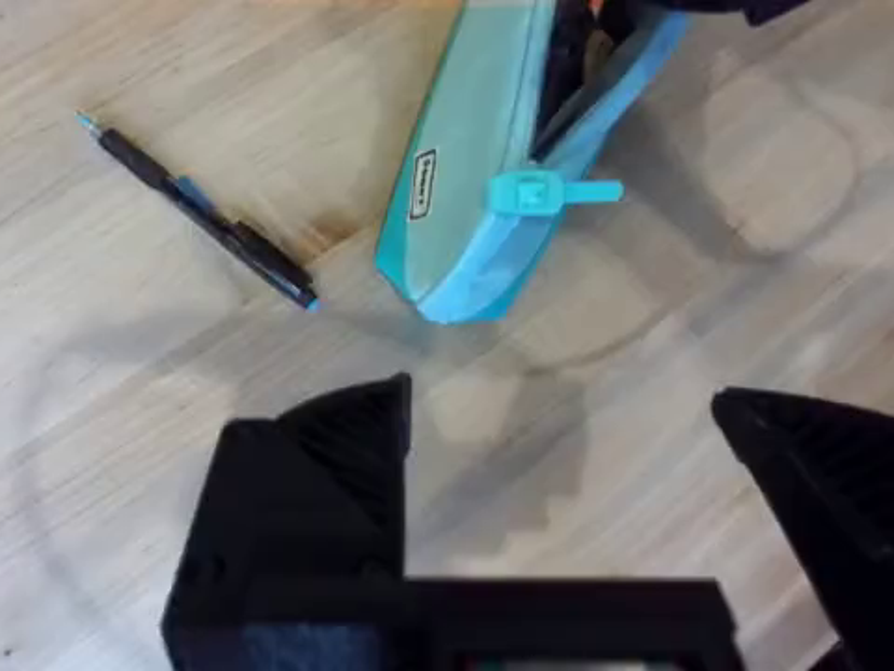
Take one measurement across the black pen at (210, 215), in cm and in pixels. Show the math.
Physical size ≈ 14.9 cm
Endpoints: (81, 112), (320, 303)
Size in the image = √((320 − 81)² + (303 − 112)²) = 306 px
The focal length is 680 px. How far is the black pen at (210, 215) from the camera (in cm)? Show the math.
Depth = focal length × physical size / size in the image = 680 × 14.9 / 306 = 33.1 cm
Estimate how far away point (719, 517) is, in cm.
39.5
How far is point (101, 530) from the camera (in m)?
0.32
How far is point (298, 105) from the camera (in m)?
0.36
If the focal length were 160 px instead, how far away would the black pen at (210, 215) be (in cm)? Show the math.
Depth = focal length × physical size / size in the image = 160 × 14.9 / 306 = 7.8 cm
